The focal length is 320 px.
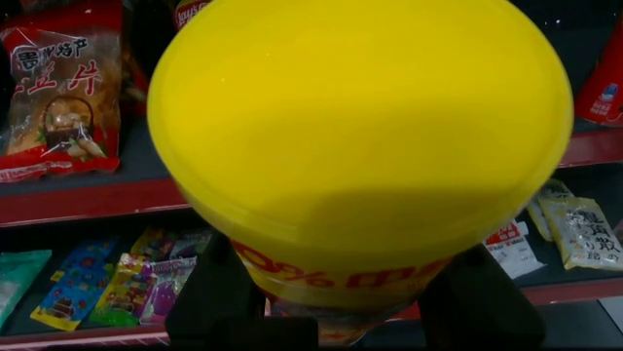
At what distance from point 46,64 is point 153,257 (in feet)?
1.606

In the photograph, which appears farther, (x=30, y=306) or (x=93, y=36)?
(x=30, y=306)

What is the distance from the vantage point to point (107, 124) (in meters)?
0.426

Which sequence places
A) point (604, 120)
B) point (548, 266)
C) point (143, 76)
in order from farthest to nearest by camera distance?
point (548, 266) > point (143, 76) > point (604, 120)

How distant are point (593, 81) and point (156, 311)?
0.845 metres

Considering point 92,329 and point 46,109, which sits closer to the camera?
point 46,109

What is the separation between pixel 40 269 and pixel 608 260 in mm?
1400

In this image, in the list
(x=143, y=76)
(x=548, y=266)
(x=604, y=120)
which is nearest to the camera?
(x=604, y=120)

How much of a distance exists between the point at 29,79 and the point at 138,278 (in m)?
0.483

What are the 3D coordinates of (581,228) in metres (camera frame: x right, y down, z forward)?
(0.612, 0.102, 0.719)

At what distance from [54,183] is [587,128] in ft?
2.178

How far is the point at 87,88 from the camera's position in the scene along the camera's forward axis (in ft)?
1.384

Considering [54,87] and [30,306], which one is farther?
[30,306]

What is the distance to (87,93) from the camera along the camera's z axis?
420 mm

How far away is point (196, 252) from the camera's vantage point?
0.776 metres

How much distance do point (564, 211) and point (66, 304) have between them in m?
1.212

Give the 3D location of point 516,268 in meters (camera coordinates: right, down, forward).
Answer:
(0.436, 0.182, 0.676)

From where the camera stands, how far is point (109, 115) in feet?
1.425

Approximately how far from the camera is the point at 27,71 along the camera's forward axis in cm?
44.7

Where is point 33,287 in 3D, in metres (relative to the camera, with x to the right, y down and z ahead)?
(-0.752, 0.277, 0.846)

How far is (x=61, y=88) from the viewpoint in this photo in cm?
41.9

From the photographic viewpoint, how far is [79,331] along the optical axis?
2.388 ft

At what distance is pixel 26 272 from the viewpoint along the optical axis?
860mm
